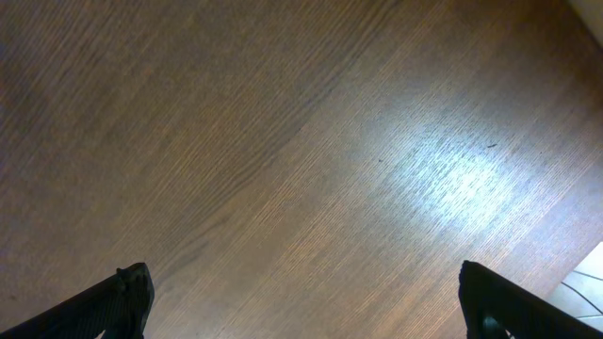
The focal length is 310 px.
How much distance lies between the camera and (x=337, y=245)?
323 millimetres

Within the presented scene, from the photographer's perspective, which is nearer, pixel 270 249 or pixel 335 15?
pixel 335 15

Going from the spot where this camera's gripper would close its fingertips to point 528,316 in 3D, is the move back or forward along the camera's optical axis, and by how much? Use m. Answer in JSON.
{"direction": "back", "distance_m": 0.030}

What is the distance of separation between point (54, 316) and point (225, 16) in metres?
0.25

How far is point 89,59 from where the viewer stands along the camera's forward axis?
0.835 feet

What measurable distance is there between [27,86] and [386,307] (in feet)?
1.35

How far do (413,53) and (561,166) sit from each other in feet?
0.71

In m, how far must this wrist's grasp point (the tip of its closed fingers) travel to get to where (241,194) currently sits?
0.21

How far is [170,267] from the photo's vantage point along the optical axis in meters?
0.31

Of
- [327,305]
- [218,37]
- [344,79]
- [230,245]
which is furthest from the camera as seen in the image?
[327,305]

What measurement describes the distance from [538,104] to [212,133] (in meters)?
0.33

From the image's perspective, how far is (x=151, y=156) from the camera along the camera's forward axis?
0.28 m

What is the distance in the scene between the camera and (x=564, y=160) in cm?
33.4

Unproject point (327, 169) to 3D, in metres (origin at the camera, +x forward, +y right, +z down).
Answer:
(0.302, 0.028, 0.002)

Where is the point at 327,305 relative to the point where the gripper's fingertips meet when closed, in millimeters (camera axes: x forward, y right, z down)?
(244, 32, 118)

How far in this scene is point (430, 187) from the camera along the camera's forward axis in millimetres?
321

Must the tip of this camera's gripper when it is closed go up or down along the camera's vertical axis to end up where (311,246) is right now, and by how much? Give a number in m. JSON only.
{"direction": "down", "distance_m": 0.047}

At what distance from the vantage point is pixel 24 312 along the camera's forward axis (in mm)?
297

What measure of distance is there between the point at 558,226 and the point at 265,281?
0.34 meters

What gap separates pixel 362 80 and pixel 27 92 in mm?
290

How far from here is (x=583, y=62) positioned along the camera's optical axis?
310 millimetres

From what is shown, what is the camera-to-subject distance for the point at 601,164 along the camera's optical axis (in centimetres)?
34.1

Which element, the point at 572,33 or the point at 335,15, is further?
the point at 572,33

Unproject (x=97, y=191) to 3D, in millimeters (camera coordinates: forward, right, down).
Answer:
(280, -186, 22)

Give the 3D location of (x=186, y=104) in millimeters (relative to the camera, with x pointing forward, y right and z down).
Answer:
(272, -101, -57)

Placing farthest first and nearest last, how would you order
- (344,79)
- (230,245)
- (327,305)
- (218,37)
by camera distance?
1. (327,305)
2. (230,245)
3. (344,79)
4. (218,37)

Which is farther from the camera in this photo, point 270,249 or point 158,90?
point 270,249
